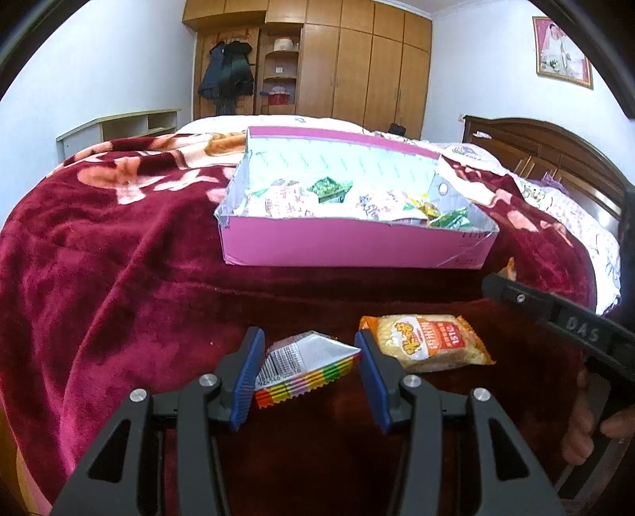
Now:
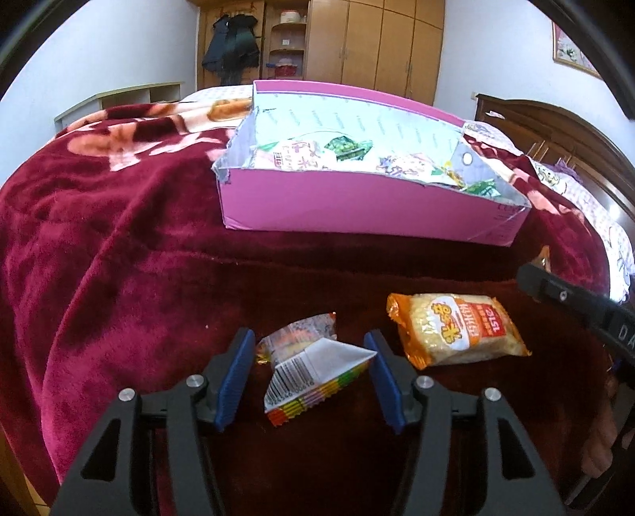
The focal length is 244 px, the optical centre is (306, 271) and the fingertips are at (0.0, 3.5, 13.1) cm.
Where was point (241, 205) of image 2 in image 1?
[239, 245]
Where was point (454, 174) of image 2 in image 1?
[429, 206]
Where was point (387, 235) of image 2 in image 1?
[362, 267]
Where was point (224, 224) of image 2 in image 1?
[224, 261]
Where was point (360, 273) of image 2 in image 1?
[337, 301]
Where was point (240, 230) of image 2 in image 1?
[238, 265]
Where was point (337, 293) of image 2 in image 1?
[318, 317]
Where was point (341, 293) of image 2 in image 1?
[322, 316]
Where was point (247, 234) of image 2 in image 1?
[244, 269]
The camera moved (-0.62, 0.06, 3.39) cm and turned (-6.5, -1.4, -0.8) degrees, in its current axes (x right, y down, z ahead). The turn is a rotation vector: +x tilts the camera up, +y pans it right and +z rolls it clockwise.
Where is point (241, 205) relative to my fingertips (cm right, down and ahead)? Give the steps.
Match in image 1: (239, 245)
Lens distortion: too large to triangulate
Estimated depth ≈ 14.7 cm
Right of the camera ≈ -4.2 cm
Down from the camera ≈ -4.2 cm
From the fingertips = (right, down, depth) - fingertips = (-4.2, -4.2, 14.7) - (0.0, 3.5, 13.1) = (-4.2, -7.7, 1.6) cm
Between the fingers? no
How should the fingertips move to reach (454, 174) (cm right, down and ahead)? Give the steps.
Match in image 1: (429, 206)
Lens distortion: too large to triangulate
Estimated depth ≈ 24.0 cm
Right of the camera ≈ 18.0 cm
Down from the camera ≈ -11.7 cm
From the fingertips = (right, down, depth) - fingertips = (18.0, -11.7, 24.0) - (0.0, 3.5, 13.1) = (18.0, -15.2, 10.9) cm
Between the fingers? no
